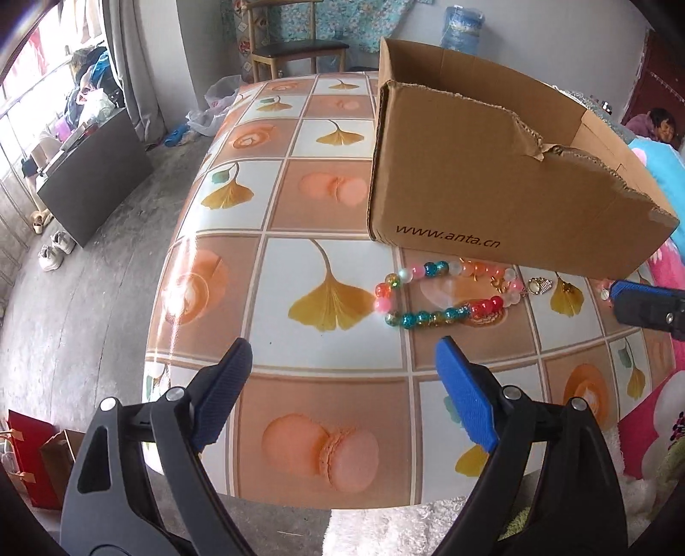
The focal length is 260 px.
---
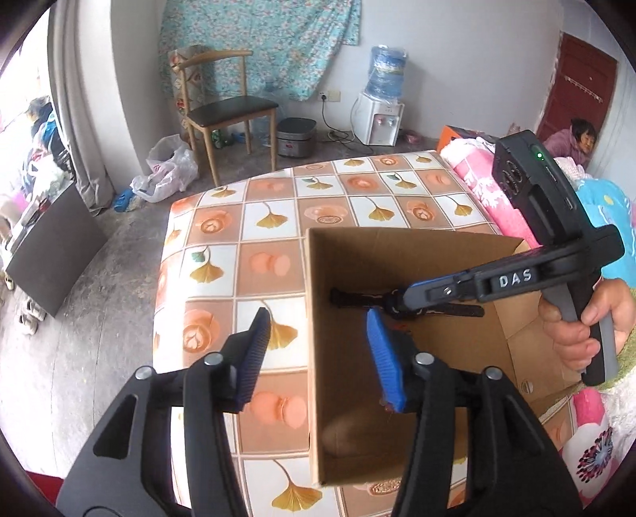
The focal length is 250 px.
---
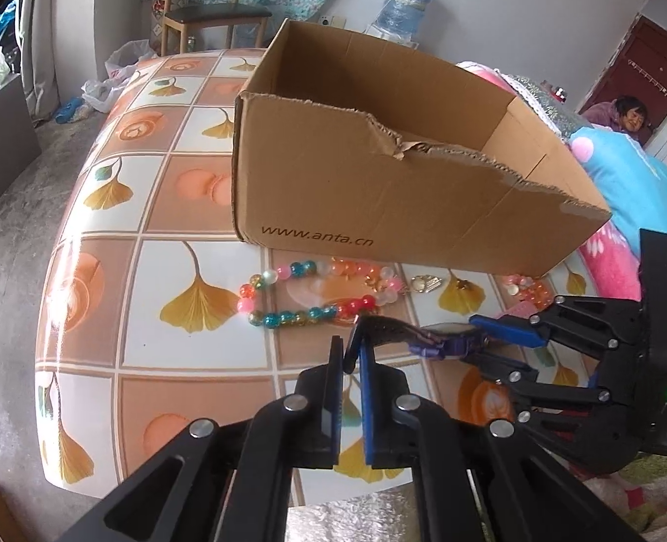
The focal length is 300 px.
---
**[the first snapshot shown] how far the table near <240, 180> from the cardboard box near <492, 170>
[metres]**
Roughly 0.215m

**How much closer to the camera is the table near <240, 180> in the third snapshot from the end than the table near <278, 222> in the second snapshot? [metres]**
0.187m

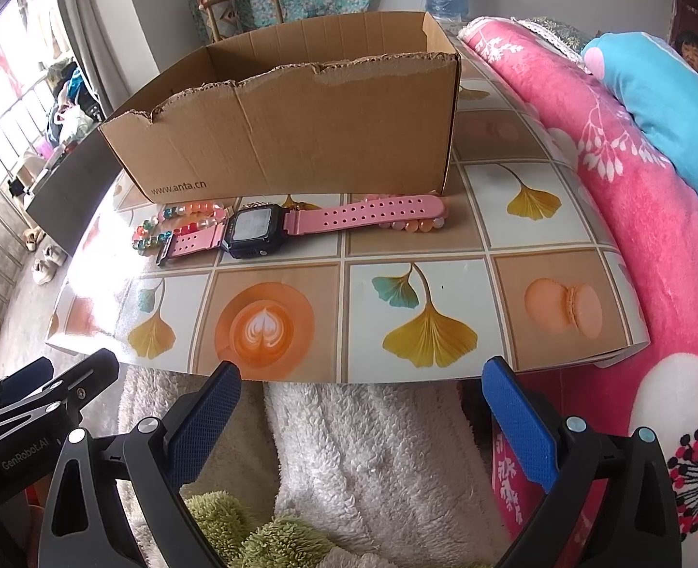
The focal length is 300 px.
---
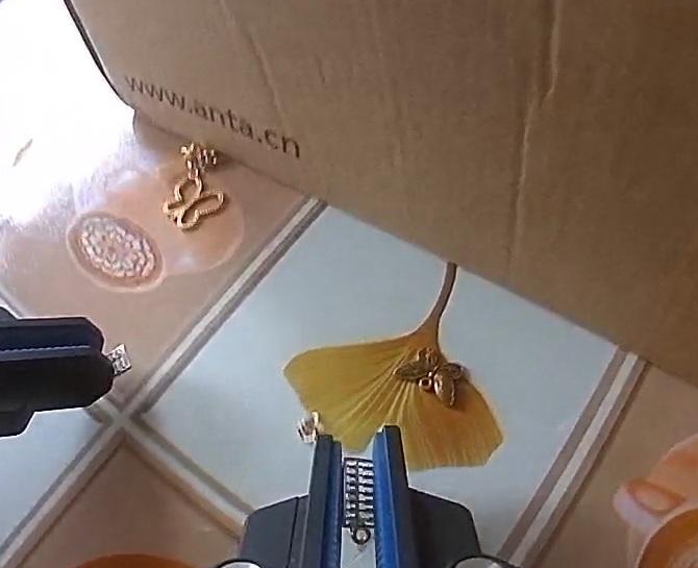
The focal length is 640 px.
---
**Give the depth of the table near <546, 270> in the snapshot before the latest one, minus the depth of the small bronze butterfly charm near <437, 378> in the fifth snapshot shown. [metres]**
0.032m

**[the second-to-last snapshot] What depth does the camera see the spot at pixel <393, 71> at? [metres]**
Roughly 0.142m

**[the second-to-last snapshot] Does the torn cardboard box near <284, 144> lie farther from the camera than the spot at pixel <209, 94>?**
Yes

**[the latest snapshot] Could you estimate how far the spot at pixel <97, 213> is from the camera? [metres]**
Roughly 0.189m

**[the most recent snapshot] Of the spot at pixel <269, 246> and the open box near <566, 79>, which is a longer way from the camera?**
The spot at pixel <269, 246>

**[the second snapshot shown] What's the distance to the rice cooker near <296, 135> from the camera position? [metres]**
Roughly 1.346m

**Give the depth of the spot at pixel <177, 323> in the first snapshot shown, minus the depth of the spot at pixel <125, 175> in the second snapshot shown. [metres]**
-0.977m

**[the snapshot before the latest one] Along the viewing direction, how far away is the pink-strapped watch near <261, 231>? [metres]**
Roughly 0.204m

